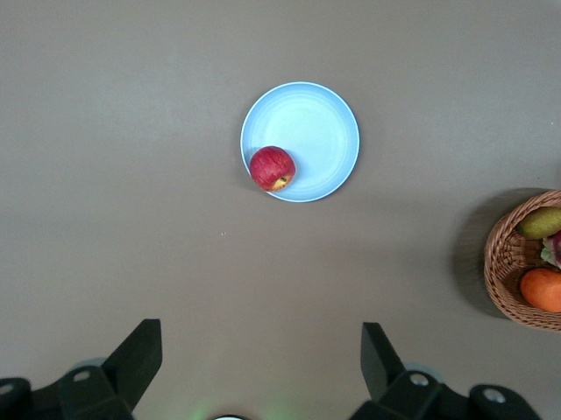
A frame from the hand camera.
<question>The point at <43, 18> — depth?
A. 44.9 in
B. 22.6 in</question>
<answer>B</answer>
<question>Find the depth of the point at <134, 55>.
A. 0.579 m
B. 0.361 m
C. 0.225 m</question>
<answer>A</answer>
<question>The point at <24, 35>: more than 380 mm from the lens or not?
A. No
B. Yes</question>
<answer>B</answer>
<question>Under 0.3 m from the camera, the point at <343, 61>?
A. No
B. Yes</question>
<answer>A</answer>
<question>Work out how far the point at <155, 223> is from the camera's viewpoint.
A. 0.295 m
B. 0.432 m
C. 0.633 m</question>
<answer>C</answer>
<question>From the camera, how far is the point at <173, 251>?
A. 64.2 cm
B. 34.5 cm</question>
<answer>A</answer>
